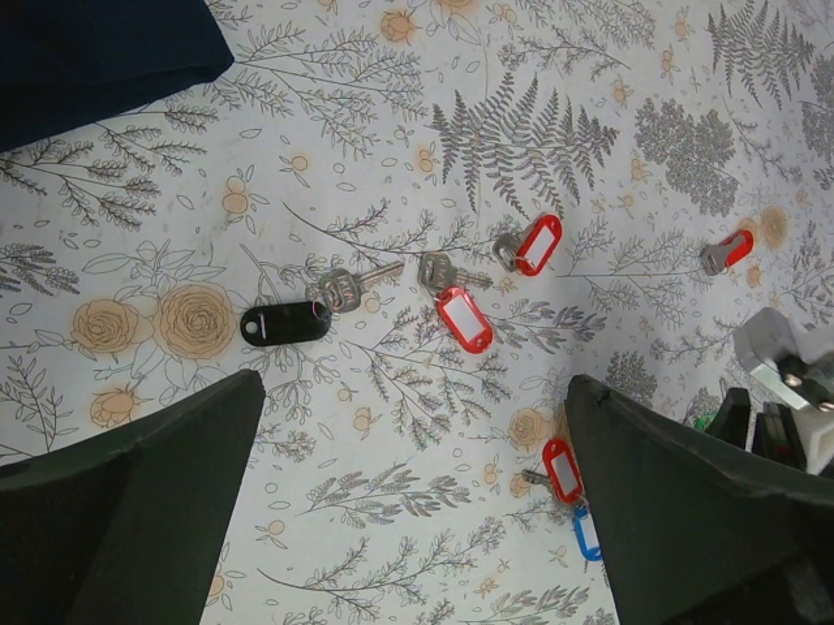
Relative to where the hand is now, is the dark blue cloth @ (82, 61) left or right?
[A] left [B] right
[A] left

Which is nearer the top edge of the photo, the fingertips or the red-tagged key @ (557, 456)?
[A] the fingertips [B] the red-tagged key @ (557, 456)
[A] the fingertips

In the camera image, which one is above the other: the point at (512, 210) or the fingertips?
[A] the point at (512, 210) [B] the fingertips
[A] the point at (512, 210)

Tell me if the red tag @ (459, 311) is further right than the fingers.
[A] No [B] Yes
[B] Yes

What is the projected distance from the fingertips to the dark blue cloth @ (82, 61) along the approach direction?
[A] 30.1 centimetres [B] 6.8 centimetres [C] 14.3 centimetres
[C] 14.3 centimetres

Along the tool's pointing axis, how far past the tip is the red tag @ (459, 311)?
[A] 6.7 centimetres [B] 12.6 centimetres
[B] 12.6 centimetres

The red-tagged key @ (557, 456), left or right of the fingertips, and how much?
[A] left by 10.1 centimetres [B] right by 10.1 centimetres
[B] right by 10.1 centimetres

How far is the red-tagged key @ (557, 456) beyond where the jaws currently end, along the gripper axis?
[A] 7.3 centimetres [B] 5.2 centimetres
[A] 7.3 centimetres

